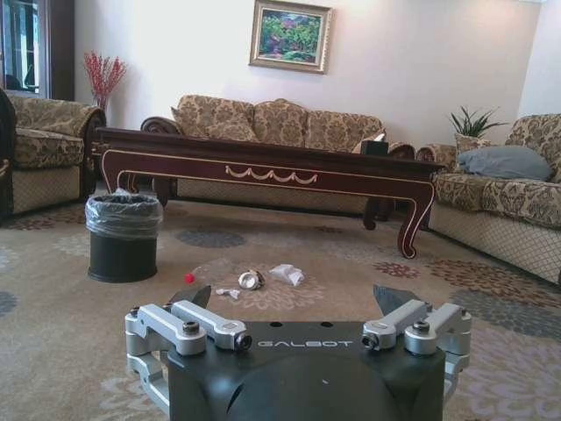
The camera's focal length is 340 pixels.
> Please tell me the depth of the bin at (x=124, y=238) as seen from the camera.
43.4 in
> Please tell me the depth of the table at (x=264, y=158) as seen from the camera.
66.6 in
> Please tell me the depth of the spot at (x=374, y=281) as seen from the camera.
55.0 in
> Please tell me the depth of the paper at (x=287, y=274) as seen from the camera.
50.6 in
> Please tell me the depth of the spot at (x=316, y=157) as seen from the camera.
66.2 in
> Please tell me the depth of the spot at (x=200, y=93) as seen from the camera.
143.3 in
